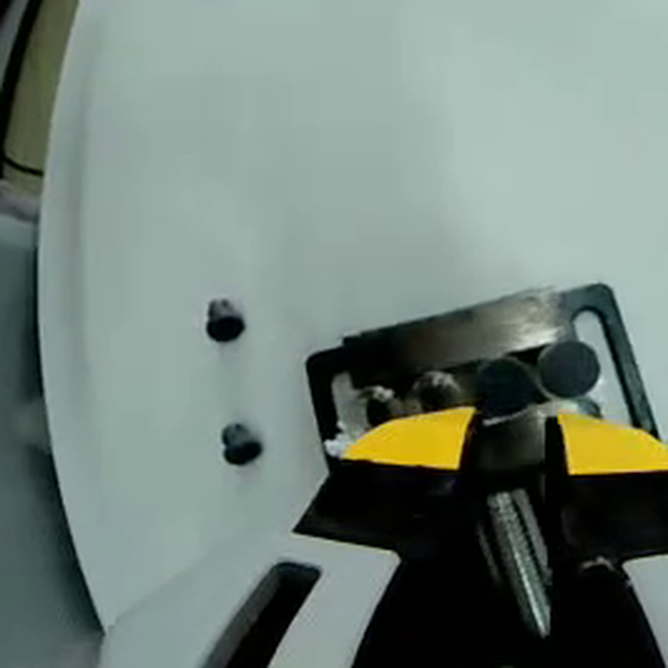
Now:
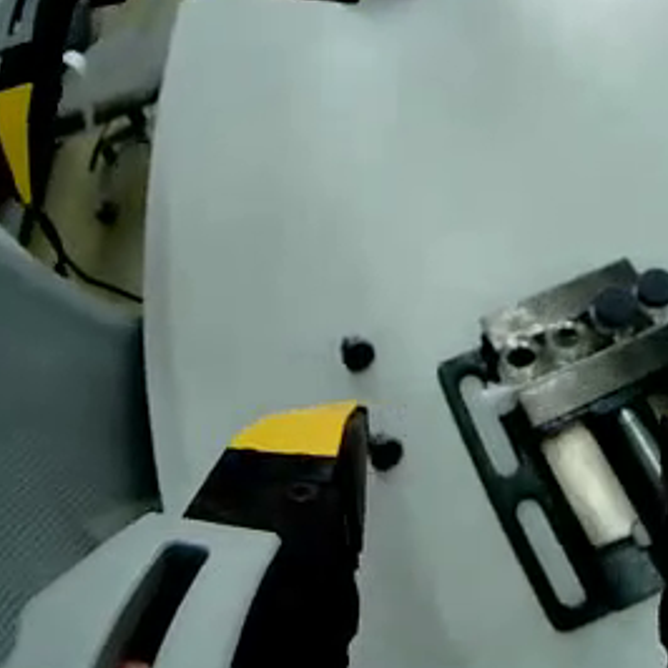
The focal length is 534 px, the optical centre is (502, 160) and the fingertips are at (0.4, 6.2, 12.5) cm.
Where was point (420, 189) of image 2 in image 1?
[341, 110]
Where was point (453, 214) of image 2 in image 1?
[372, 154]
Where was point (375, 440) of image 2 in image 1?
[234, 432]
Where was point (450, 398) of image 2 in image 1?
[316, 394]
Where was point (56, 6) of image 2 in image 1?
out of view
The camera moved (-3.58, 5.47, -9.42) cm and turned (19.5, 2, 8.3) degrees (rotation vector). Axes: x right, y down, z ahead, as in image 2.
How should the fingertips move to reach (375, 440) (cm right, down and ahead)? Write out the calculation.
Match in image 1: (234, 432)
Lens distortion: too large to triangulate
Estimated depth ≈ 22.5 cm
Right of the camera ≈ -6.1 cm
Down from the camera ≈ 13.4 cm
Offset = (right, down, depth) - fingertips = (-6.1, 13.4, 22.5) - (0.4, 6.2, 12.5) = (-6.5, 7.2, 10.0) cm
Between the fingers? no
